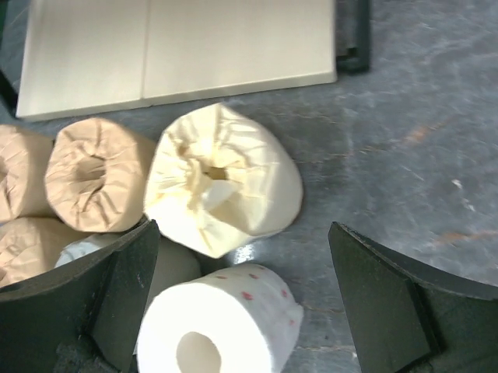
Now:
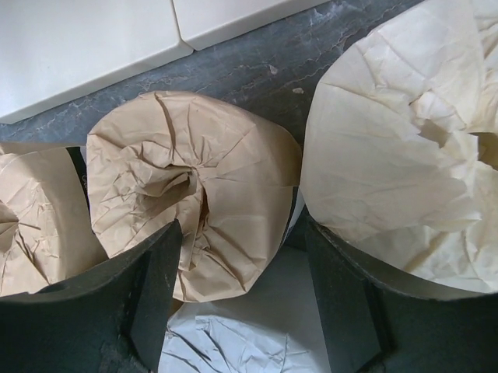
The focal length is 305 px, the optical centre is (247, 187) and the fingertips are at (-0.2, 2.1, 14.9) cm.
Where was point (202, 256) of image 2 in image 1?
[92, 205]
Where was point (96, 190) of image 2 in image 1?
[53, 160]
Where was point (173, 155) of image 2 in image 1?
[96, 150]
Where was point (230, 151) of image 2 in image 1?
[121, 153]
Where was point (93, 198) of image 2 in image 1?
[50, 164]
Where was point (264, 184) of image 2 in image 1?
[133, 174]
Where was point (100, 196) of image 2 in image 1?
[54, 163]
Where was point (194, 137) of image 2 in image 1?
[108, 143]
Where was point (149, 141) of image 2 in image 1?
[86, 140]
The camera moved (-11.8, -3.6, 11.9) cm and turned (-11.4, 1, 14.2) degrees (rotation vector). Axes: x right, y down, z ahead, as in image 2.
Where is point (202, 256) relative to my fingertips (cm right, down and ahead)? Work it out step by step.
Same point in image 1: (92, 205)
Lens distortion: small
Without the rotation = (92, 205) rotated by (11.4, -1, -14.2) degrees = (88, 183)
Parallax in x = 88 - 202 = -114 px
Pixels from centre = 88 - 247 = -159 px
Depth = (focal length * move right - pixels from centre * move ahead) / parallax = (305 * (-11.8) - (-159) * 11.9) / (-114) = (-3599 - (-1892.1)) / (-114) = -1706.9 / (-114) = 15.0 cm
Right of the camera = (x - centre x) * depth / focal length = (202 - 247) * 15.0 / 305 = -2.2 cm
Down from the camera = (y - centre y) * depth / focal length = (256 - 187) * 15.0 / 305 = 3.4 cm
Offset = (right, down, depth) - fingertips = (-2.2, 3.4, 15.0) - (-0.2, 2.1, 14.9) = (-2.0, 1.3, 0.1) cm
Would closing now pinch that exact spot? maybe
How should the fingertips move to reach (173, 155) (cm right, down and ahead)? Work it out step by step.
Same point in image 1: (96, 150)
Lens distortion: small
Without the rotation = (96, 150) rotated by (11.4, -1, -14.2) degrees = (72, 128)
Parallax in x = 72 - 173 = -101 px
Pixels from centre = 72 - 247 = -175 px
Depth = (focal length * move right - pixels from centre * move ahead) / parallax = (305 * (-11.8) - (-175) * 11.9) / (-101) = (-3599 - (-2082.5)) / (-101) = -1516.5 / (-101) = 15.0 cm
Right of the camera = (x - centre x) * depth / focal length = (173 - 247) * 15.0 / 305 = -3.6 cm
Down from the camera = (y - centre y) * depth / focal length = (155 - 187) * 15.0 / 305 = -1.6 cm
Offset = (right, down, depth) - fingertips = (-3.6, -1.6, 15.0) - (-0.2, 2.1, 14.9) = (-3.4, -3.7, 0.1) cm
Would closing now pinch that exact spot? no
